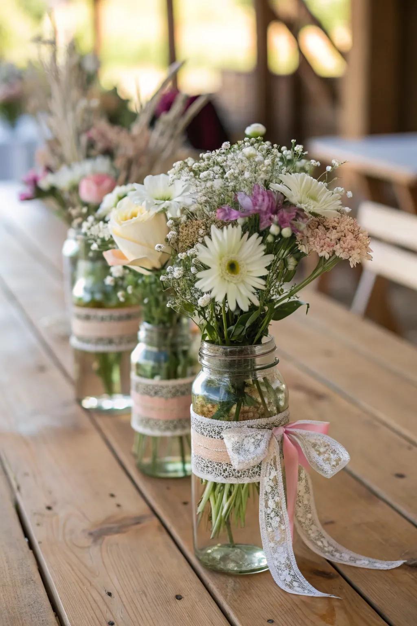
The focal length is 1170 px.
### How far does the pink satin ribbon @ column 294, row 458 lie from the point of view of this shot, in millimetres?
About 909 millimeters

### Measure how far the clear glass jar @ column 229, row 402 and the flower bouquet @ column 239, row 350 are from each other. [millimetres]
About 42 millimeters

### From this vantage point, how far off is the clear glass jar @ column 229, row 402, in millimetres?
About 890 millimeters

### Q: distance between the lace ribbon wrap @ column 264, row 468 and the pink satin ribbon @ column 294, row 458, in millimetres?
About 29 millimeters

